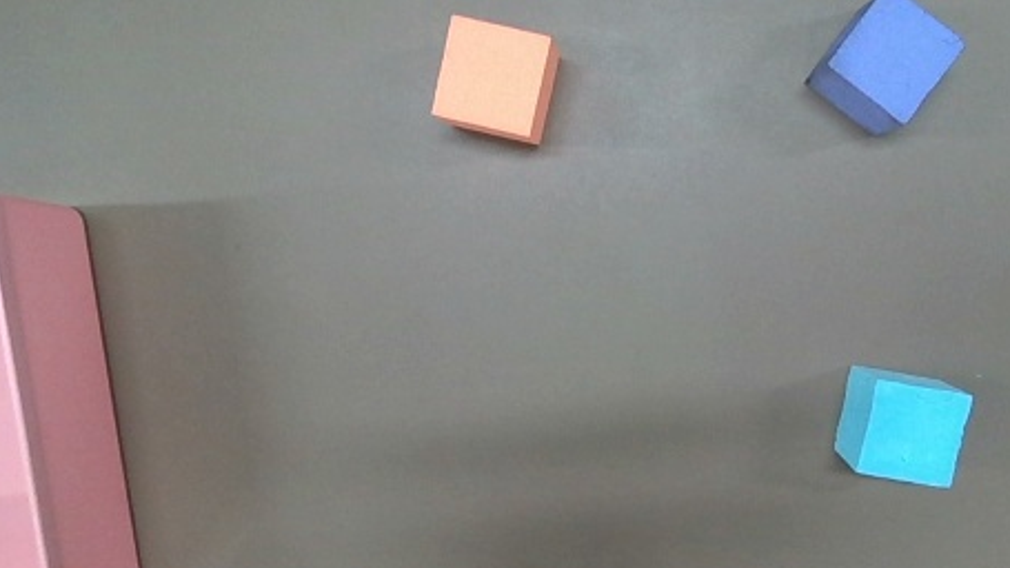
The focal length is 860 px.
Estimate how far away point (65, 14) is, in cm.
55.9
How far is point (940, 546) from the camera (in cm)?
58.8
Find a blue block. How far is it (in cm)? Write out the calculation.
Pixel: (891, 56)
Edge pixels: (846, 115), (925, 11)
Apparent size = √((925 - 846)² + (115 - 11)²) = 131 px
Real size ≈ 7.4 cm
Depth = focal length · real size / apparent size = 860 · 7.4 / 131 = 48.6 cm
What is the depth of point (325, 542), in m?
0.59
